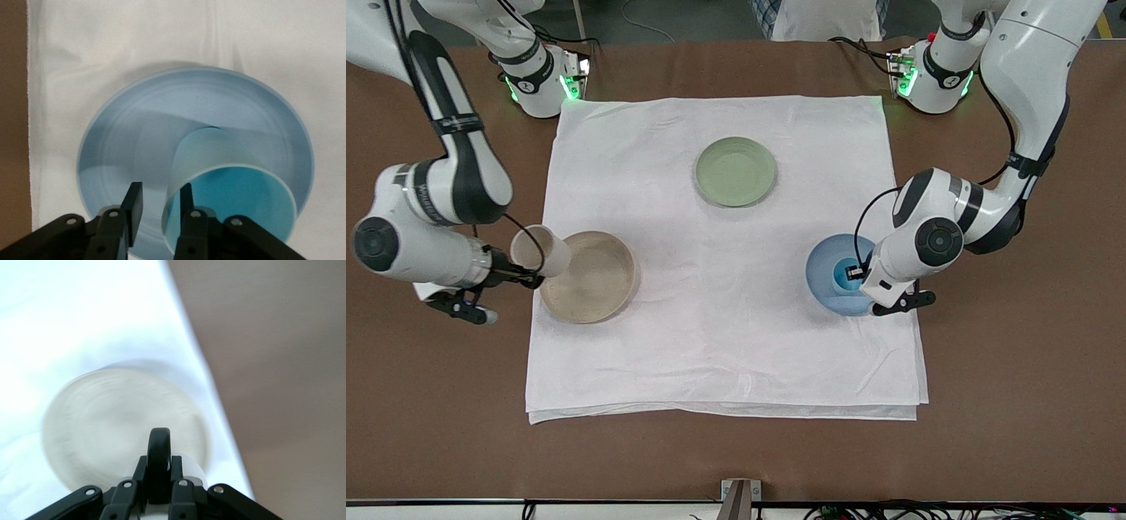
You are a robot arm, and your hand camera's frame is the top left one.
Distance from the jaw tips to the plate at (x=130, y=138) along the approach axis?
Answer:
43 mm or so.
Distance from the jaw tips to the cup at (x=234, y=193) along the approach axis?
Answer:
26 mm or so.
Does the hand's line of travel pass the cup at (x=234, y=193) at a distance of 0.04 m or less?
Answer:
no
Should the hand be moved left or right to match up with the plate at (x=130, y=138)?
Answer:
Left.
